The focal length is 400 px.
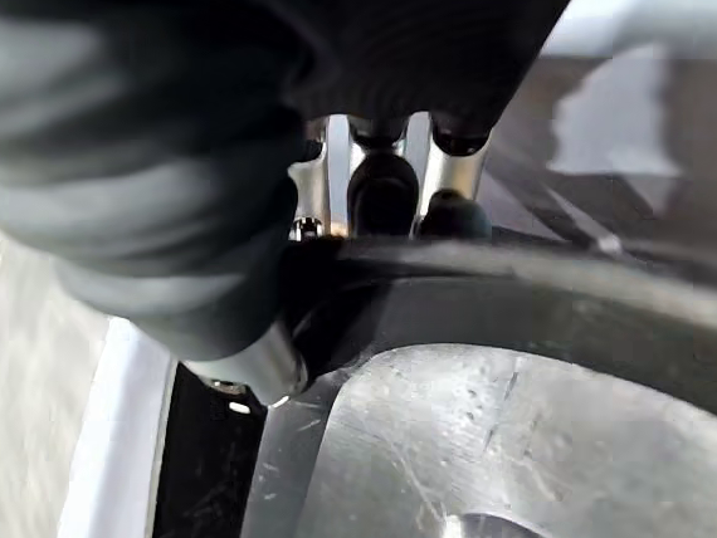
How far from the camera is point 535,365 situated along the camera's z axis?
92mm

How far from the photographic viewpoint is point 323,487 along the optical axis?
10.1 centimetres

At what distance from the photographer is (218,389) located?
0.312 ft

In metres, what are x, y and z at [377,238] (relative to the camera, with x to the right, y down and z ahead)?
(0.005, -0.008, 0.107)

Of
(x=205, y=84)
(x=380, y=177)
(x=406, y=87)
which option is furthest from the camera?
(x=380, y=177)

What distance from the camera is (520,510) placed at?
0.283ft

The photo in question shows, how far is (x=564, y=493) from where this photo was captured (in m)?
0.084

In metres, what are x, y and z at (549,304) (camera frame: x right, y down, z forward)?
(0.045, 0.009, 0.095)

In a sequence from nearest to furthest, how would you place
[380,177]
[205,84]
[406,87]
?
[205,84] → [406,87] → [380,177]

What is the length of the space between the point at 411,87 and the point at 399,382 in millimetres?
67

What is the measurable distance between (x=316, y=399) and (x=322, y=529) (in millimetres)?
33

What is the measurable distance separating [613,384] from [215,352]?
3.37 inches

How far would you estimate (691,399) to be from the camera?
0.082 meters

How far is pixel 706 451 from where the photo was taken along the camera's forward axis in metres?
0.079

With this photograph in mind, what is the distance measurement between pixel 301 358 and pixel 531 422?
57 mm

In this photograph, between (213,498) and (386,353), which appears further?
(213,498)

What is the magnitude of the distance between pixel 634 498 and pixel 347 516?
6.5 cm

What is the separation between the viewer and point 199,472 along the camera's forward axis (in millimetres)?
142

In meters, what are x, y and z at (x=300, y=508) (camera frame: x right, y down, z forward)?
(-0.016, 0.064, 0.102)

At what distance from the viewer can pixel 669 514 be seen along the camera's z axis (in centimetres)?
7.8

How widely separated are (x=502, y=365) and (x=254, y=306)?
6.0 centimetres

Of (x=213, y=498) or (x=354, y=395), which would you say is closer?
(x=354, y=395)
